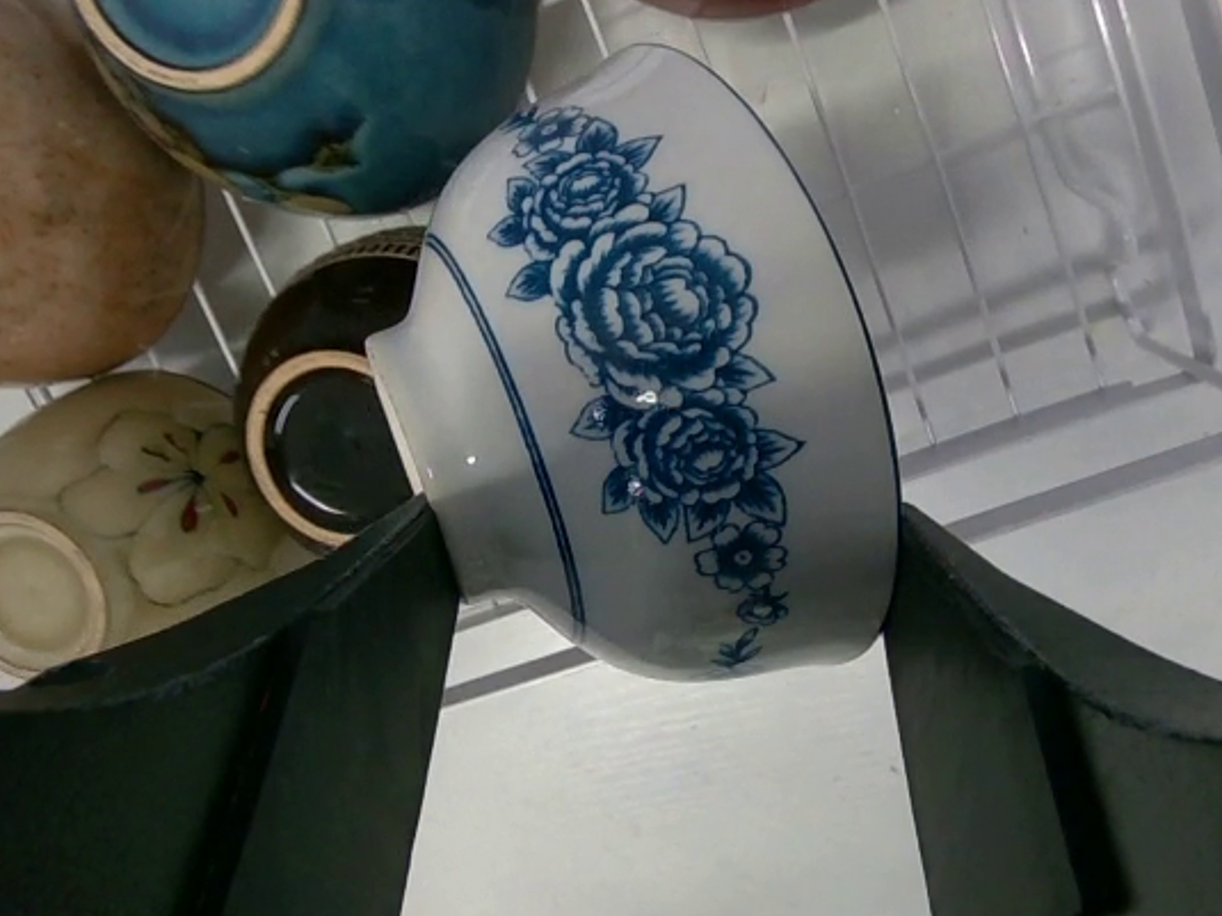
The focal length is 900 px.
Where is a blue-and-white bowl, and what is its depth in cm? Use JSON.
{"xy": [649, 336], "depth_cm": 11.5}
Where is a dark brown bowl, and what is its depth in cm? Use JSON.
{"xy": [327, 430], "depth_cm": 23.2}
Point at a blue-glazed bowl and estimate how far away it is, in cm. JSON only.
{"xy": [327, 17], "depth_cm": 20.6}
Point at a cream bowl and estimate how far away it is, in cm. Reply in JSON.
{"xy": [124, 508], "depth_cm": 25.6}
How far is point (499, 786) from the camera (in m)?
0.378
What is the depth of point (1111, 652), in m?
0.086
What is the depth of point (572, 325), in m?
0.117
